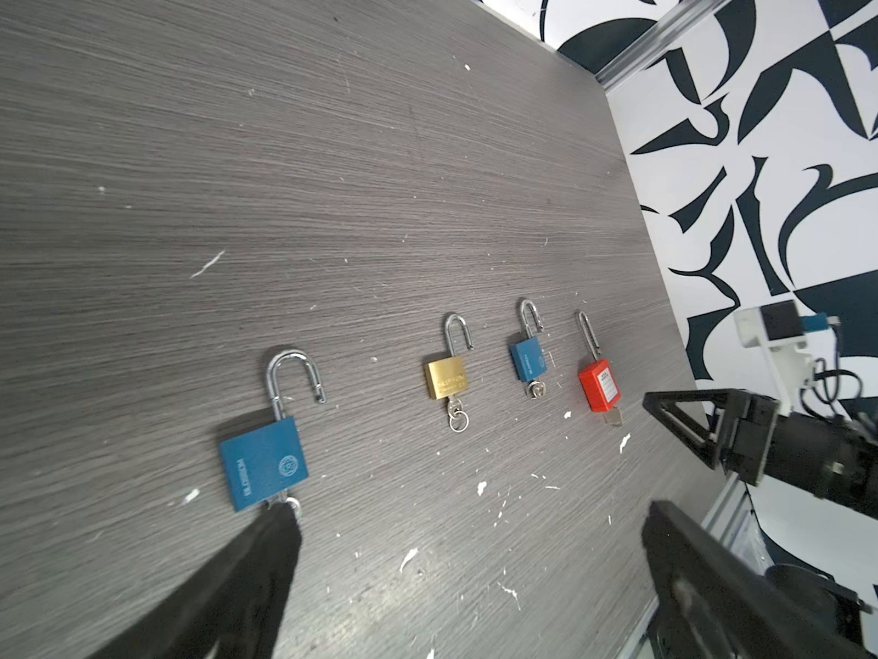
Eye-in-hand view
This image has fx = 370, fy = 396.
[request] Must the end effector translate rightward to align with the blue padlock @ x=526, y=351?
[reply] Yes
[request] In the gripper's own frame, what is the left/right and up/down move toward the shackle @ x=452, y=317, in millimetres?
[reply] Left by 9 mm / down by 58 mm
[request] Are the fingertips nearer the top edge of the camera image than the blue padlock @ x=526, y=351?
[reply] No
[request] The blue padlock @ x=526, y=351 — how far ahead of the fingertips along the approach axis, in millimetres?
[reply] 243 mm
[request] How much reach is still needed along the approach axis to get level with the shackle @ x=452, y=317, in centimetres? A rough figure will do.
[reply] 23 cm
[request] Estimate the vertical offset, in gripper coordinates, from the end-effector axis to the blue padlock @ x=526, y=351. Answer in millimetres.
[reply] Down by 101 mm
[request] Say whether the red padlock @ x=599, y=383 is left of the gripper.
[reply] No
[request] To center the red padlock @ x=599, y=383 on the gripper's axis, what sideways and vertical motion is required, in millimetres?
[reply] Right by 152 mm / down by 162 mm
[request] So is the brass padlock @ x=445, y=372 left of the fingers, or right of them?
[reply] Left
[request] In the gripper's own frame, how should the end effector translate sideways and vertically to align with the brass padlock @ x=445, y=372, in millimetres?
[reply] Left by 14 mm / down by 82 mm
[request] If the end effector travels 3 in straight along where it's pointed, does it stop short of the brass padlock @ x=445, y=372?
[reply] Yes
